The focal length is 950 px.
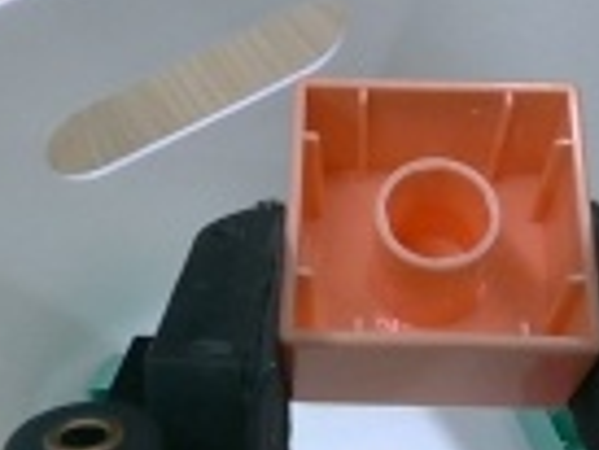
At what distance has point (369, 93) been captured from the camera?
0.322ft

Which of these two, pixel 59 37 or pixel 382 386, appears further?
pixel 59 37

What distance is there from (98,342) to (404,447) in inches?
3.85

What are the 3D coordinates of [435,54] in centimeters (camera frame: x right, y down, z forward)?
(3.9, -4.8, 26.6)

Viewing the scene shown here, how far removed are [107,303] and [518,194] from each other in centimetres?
19.4

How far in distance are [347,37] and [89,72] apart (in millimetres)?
73

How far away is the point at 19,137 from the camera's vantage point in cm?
21.6

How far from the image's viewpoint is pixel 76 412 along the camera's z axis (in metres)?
0.07

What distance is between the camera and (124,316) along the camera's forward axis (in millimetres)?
291

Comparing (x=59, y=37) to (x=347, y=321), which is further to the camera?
(x=59, y=37)

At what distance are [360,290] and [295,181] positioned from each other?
0.53 inches

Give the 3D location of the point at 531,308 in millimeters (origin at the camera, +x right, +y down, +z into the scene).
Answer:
(24, 9, 97)

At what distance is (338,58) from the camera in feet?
0.84

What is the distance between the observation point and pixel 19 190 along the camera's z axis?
228 millimetres

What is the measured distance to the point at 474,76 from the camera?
267 mm

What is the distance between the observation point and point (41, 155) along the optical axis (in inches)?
8.81

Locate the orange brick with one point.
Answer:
(439, 238)
